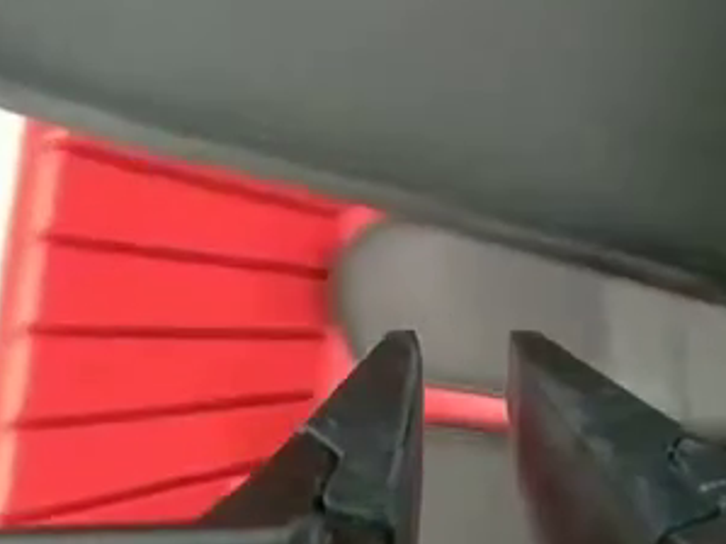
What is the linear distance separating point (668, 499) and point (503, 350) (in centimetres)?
30.1

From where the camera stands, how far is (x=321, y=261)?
411mm

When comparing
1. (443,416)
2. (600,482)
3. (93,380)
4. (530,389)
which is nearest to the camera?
(600,482)

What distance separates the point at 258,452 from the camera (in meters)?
0.381

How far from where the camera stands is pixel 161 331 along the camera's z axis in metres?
0.325

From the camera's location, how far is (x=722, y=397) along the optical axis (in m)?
0.282

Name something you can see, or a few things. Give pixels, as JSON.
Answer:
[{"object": "black slide", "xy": [532, 20]}]

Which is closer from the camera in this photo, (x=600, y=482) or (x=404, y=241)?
(x=600, y=482)

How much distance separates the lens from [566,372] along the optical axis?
90 mm

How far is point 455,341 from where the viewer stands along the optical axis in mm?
373

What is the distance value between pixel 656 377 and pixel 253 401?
0.182 metres

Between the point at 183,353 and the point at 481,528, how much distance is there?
15.3cm

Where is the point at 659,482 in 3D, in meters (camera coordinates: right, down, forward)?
(0.024, 0.017, 0.065)

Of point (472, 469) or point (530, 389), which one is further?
point (472, 469)

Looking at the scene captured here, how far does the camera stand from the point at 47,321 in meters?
0.280

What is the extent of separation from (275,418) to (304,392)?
2.4cm

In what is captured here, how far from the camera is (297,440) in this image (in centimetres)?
7.4

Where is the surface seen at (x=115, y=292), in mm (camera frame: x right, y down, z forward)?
(-94, 7, 303)
